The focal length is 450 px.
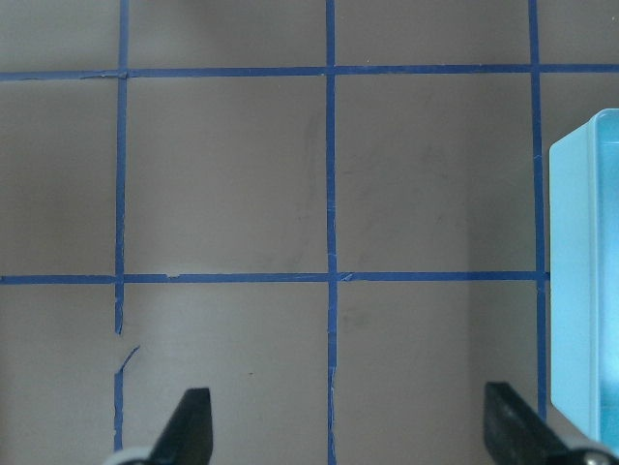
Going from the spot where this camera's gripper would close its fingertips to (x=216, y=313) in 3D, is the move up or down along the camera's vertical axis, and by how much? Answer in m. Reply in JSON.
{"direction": "down", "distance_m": 0.037}

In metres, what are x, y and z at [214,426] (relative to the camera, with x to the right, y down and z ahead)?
(-0.117, 0.228, 0.516)

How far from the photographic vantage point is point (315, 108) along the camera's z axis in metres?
0.52

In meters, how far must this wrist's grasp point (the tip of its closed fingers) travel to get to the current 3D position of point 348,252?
0.36

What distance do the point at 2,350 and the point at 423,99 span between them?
1.878 ft

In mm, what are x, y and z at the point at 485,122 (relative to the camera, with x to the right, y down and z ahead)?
(197, -124, 519)

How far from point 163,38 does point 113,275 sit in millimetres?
284

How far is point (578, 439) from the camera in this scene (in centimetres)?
51.1

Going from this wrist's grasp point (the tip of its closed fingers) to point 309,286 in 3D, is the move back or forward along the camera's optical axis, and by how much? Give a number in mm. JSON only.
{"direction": "forward", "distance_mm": 358}

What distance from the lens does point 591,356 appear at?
1.390 feet

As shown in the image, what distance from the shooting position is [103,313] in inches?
20.45

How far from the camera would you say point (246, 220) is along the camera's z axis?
520 mm

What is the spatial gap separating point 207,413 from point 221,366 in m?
0.40

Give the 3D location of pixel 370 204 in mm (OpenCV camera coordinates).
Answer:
(64, -28, 519)

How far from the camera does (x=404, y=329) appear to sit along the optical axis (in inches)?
20.30

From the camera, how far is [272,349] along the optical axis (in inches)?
20.35

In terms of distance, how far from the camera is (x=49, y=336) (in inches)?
20.46

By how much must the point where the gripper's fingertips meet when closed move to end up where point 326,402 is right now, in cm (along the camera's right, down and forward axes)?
(0.2, 13.9, 35.5)

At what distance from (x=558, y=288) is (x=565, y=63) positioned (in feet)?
0.86

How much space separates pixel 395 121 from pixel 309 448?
390mm

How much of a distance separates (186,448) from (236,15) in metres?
0.52

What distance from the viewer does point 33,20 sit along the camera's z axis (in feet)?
1.73
